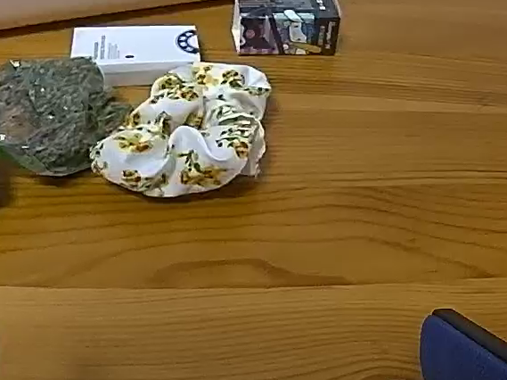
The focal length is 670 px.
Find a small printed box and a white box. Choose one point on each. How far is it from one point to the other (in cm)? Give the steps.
Small printed box: pixel (286, 23), depth: about 30.1 cm
White box: pixel (137, 53), depth: about 28.9 cm
Offset across the image: about 6.8 cm
Depth offset = 30.1 - 28.9 = 1.2 cm
Total distance = sqrt(offset across the image^2 + depth offset^2) = sqrt(6.8^2 + 1.2^2) = 6.9 cm
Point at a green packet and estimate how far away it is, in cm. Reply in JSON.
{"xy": [48, 115], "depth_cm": 23.9}
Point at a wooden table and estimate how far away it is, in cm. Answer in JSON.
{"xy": [311, 249], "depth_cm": 23.0}
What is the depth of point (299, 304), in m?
0.212
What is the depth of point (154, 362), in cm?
19.5
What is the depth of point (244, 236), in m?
0.233
